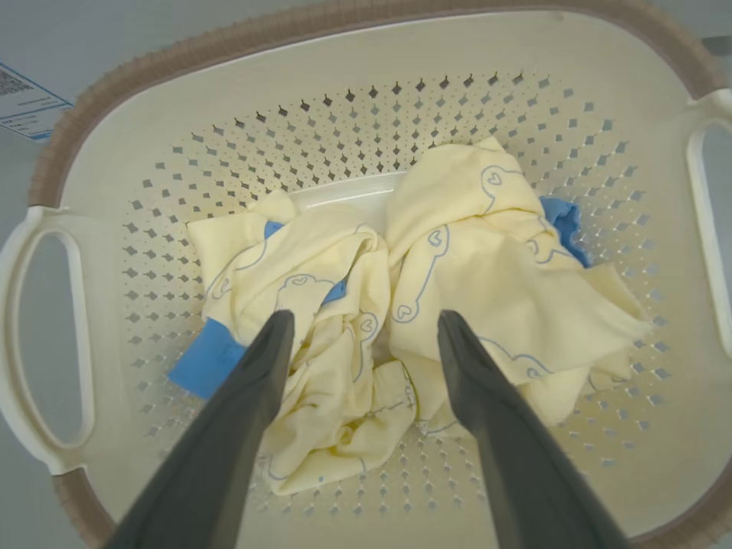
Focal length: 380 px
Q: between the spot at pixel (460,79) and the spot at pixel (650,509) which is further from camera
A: spot at pixel (460,79)
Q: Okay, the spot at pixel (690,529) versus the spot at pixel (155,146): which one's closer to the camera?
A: spot at pixel (690,529)
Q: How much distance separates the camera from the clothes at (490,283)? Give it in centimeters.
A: 19.1
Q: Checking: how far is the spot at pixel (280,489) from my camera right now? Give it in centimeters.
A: 19.2
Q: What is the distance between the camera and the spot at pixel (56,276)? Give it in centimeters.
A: 29.2
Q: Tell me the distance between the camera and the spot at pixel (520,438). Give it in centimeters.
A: 6.5
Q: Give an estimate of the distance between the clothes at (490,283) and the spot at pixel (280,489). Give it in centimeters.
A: 15.1
